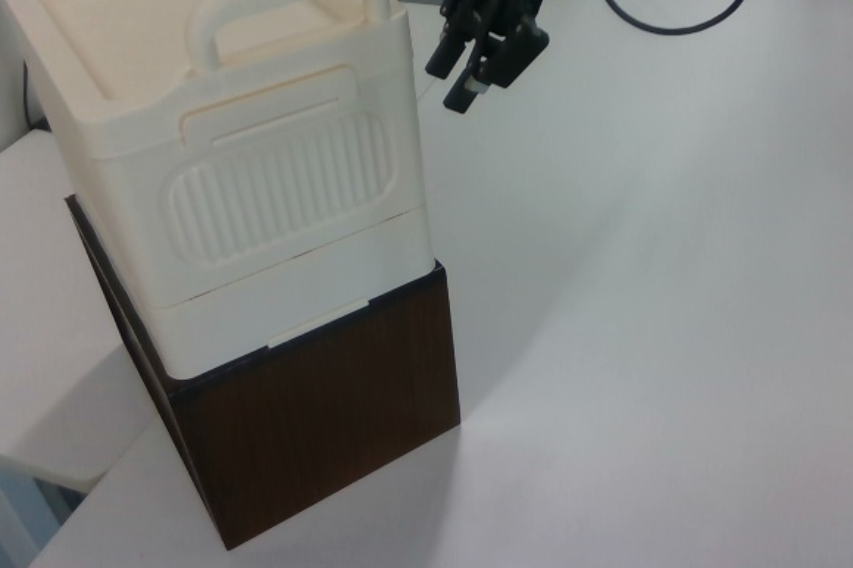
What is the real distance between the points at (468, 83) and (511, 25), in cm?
5.8
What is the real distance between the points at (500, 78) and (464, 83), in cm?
3.7
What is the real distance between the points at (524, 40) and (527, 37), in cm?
0.3
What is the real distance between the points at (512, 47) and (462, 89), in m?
0.068
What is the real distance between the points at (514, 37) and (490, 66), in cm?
3.2
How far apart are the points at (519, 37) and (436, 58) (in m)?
0.122
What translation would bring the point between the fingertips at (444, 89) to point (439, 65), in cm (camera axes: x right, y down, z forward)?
-0.6, -2.3, 1.3
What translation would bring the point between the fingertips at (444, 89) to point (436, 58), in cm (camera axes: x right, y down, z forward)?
-0.8, -2.8, 0.7
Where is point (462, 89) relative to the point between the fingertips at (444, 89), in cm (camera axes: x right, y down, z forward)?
1.6, 0.5, -3.6
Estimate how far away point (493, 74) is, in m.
0.717
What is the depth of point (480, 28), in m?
0.726
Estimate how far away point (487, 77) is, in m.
0.716
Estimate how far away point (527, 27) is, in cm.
68.7
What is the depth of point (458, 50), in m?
0.791
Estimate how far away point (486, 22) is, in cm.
72.1
